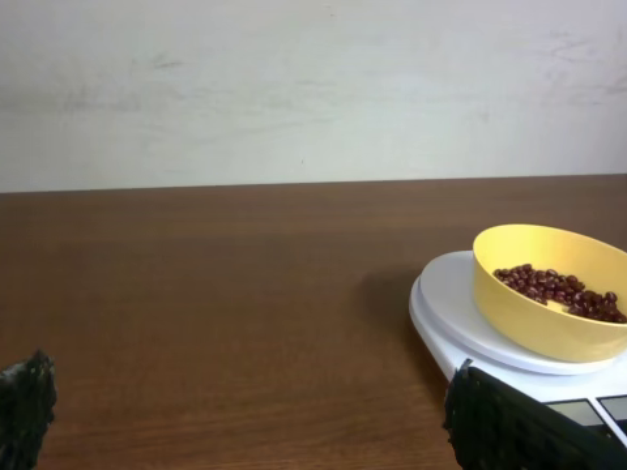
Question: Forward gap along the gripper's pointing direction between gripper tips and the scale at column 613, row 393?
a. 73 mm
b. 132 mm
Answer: b. 132 mm

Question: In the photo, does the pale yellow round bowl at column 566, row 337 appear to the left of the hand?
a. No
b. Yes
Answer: a. No

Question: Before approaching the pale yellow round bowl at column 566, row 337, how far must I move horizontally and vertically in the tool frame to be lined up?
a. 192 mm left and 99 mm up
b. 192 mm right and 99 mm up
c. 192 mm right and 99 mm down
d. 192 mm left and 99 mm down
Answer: c. 192 mm right and 99 mm down

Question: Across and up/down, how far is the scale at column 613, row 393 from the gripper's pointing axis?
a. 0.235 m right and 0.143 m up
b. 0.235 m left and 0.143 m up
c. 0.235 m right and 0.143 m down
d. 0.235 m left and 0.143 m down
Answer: c. 0.235 m right and 0.143 m down

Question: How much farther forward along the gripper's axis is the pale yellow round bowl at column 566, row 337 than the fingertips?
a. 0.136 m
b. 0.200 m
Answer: a. 0.136 m

